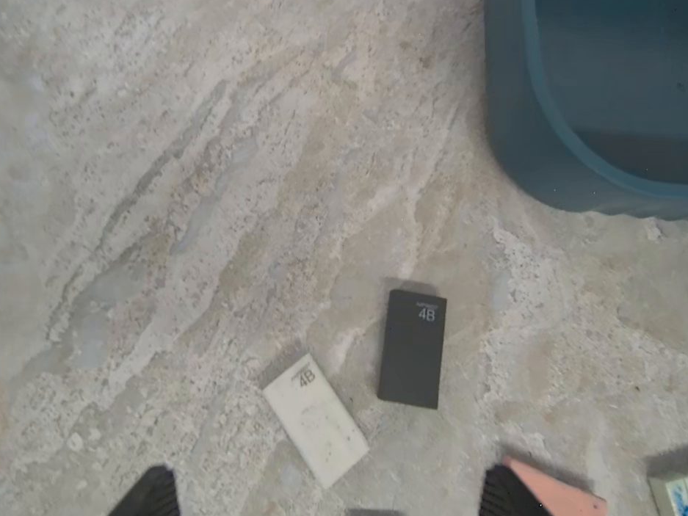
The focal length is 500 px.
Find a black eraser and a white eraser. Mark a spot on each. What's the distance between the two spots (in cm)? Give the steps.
Black eraser: pixel (413, 342), depth ≈ 21.2 cm
White eraser: pixel (305, 404), depth ≈ 20.2 cm
Difference in the image plane ≈ 5.0 cm
Depth difference = 21.2 - 20.2 = 1.0 cm
Distance = √(difference in the image plane² + depth difference²) = √(5.0² + 1.0²) = 5.1 cm
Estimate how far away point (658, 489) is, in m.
0.21
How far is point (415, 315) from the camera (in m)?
0.21
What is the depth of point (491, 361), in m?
0.22
